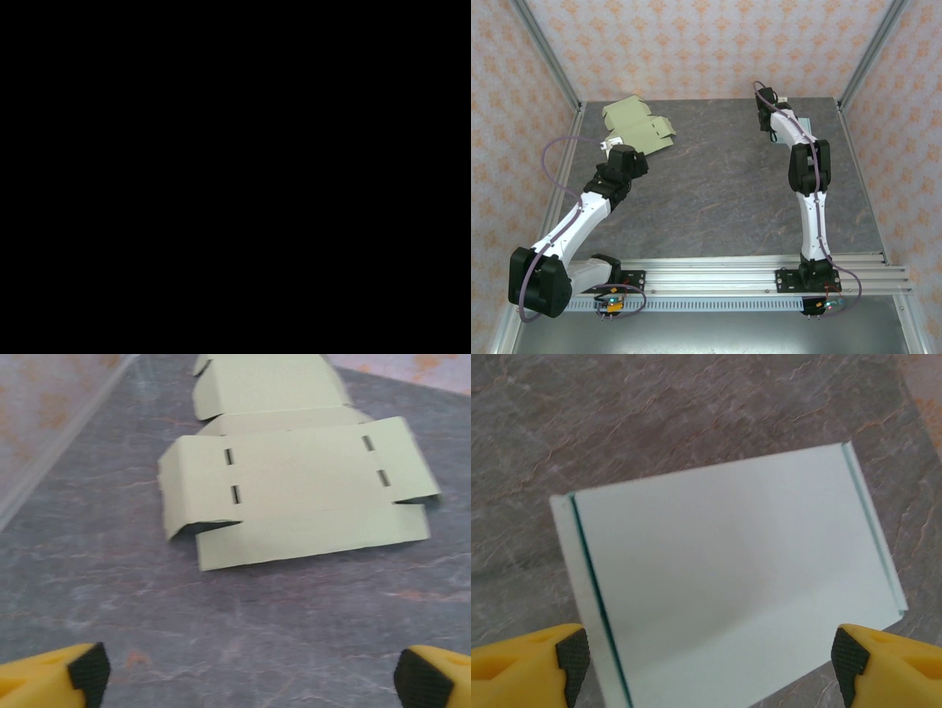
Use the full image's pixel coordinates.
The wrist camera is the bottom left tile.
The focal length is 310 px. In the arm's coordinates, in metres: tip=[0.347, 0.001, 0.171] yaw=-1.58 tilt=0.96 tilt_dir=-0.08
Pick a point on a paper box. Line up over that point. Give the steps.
Paper box: at (296, 488)
Going straight down, the gripper lands at: (236, 693)
Offset right in the image ≈ 0.052 m
Offset up in the image ≈ 0.170 m
Image right, in the arm's axes = (cos(yaw), sin(yaw)) = (cos(-1.58), sin(-1.58)) = (-0.009, -1.000)
Image up, in the arm's axes = (-sin(yaw), cos(yaw)) = (1.000, -0.009)
Move = offset right × image right + offset up × image up = 0.052 × (-0.009, -1.000) + 0.170 × (1.000, -0.009) = (0.170, -0.054) m
Goal = tip + move = (0.347, 0.001) + (0.170, -0.054) = (0.517, -0.053) m
Length of the move = √(0.170² + (-0.054)²) = 0.178 m
Lined up already (within 0.02 m)? 0.178 ≥ 0.02, so no
